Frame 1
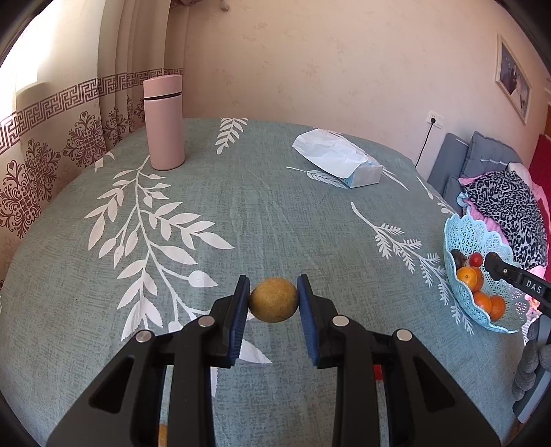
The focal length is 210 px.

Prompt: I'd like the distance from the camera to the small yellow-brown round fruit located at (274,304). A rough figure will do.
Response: 105 mm.

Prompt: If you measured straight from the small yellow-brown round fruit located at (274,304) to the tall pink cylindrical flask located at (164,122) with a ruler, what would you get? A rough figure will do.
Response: 312 mm.

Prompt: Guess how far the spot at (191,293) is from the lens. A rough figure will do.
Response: 173 mm.

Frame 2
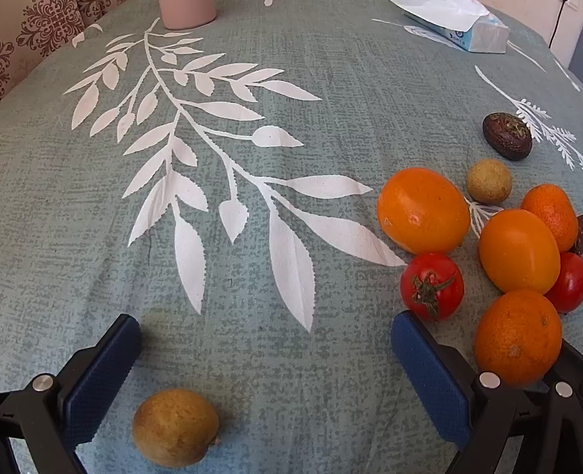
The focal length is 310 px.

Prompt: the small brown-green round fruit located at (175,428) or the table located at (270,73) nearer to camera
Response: The small brown-green round fruit.

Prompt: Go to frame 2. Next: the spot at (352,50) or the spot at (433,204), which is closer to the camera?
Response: The spot at (433,204).

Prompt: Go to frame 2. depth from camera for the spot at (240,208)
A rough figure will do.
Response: 141 mm.

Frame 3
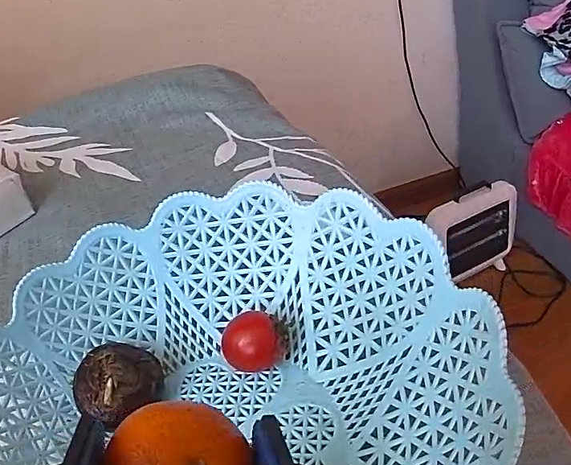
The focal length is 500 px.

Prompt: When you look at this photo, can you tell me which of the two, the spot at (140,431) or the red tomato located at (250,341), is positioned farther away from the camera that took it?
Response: The red tomato located at (250,341).

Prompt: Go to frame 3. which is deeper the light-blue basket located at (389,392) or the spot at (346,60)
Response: The spot at (346,60).

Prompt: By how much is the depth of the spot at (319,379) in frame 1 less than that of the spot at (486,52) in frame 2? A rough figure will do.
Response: 137 mm.

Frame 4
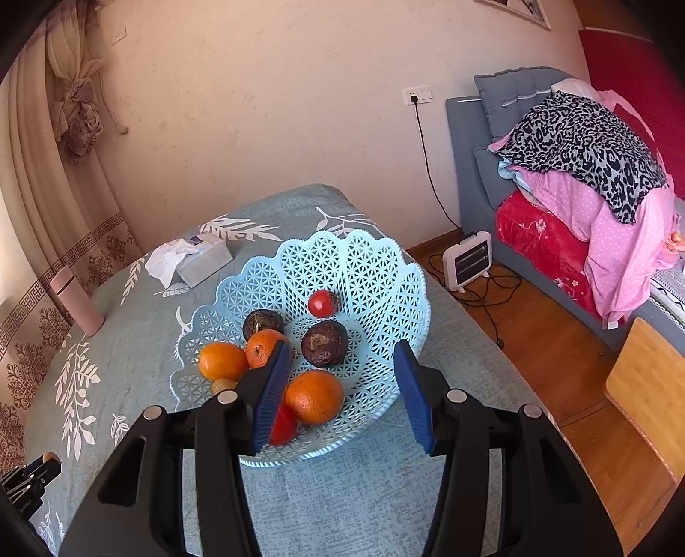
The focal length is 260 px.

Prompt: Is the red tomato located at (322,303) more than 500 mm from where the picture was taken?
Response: Nope.

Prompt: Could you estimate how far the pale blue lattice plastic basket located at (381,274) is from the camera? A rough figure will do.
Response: 222 mm.

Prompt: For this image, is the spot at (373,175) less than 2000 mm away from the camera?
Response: Yep.

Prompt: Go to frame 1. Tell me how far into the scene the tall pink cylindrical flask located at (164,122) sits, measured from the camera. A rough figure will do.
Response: 270 mm.

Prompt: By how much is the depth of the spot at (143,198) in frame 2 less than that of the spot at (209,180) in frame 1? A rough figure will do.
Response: 161 mm.

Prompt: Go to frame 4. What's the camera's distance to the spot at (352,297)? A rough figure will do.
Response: 244 mm.

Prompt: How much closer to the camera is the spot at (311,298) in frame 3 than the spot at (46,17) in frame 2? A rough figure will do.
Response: 36 mm.

